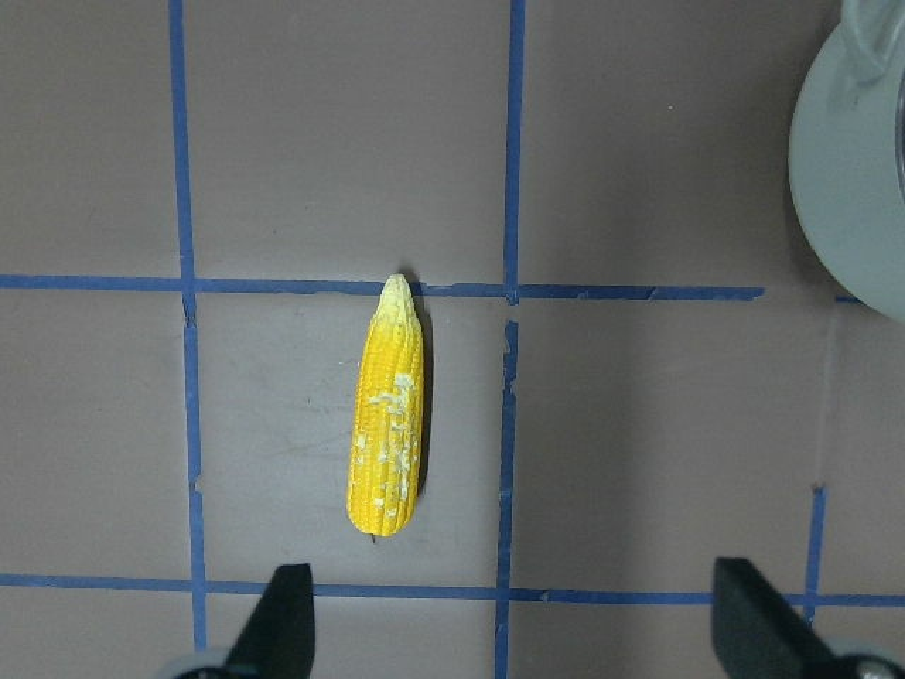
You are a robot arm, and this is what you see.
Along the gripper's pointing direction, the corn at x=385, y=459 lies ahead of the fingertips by 28.6 centimetres.
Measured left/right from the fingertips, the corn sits 6.4 centimetres left.
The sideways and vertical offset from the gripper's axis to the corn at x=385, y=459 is 6.4 centimetres left and 5.6 centimetres down.
